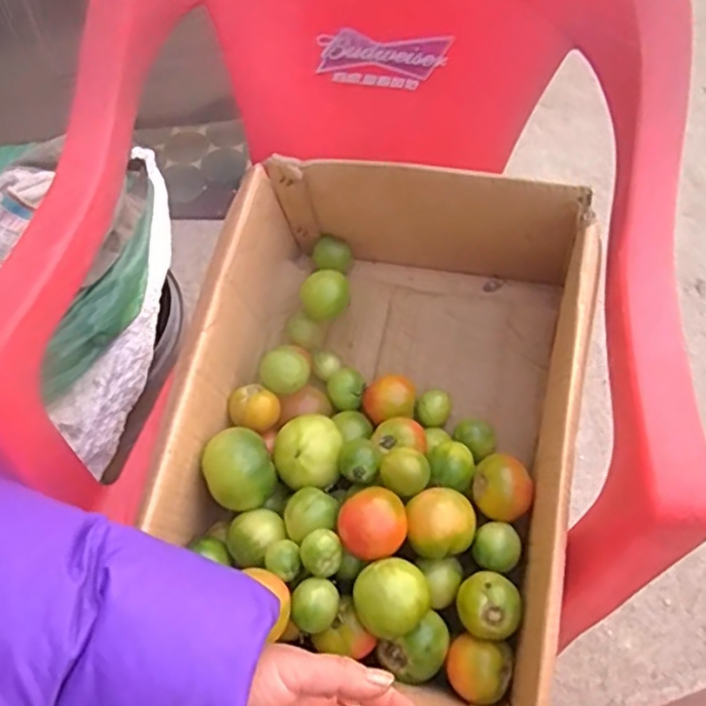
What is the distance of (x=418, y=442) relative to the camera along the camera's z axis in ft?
1.821

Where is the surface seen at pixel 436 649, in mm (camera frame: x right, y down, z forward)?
(63, 223, 491)

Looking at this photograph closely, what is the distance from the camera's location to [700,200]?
1528 millimetres

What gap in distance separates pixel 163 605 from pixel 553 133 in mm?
1674

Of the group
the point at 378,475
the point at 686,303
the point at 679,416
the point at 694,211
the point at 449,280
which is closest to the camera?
the point at 679,416

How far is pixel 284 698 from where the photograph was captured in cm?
34.7

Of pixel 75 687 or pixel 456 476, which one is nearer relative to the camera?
pixel 75 687

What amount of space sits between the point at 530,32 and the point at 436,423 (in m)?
0.361

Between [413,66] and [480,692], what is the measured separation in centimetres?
54.0

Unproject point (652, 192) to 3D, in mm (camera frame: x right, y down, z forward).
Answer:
(244, -131, 531)

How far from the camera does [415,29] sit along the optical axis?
60.8 cm

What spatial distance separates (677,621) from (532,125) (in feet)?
4.037

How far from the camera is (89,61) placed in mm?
579

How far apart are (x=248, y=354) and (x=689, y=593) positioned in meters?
0.834

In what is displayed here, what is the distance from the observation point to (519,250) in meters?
0.630

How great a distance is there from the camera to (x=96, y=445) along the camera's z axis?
2.216 feet

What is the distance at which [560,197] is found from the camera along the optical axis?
0.554 metres

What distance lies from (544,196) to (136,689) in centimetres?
46.8

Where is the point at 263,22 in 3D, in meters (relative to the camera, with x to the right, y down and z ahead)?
(-0.084, -0.310, 0.610)

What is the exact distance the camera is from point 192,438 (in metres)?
0.524

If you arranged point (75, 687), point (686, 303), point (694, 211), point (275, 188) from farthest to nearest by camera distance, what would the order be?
point (694, 211) > point (686, 303) > point (275, 188) > point (75, 687)

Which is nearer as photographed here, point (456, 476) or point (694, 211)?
point (456, 476)

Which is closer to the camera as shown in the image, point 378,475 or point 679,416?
point 679,416
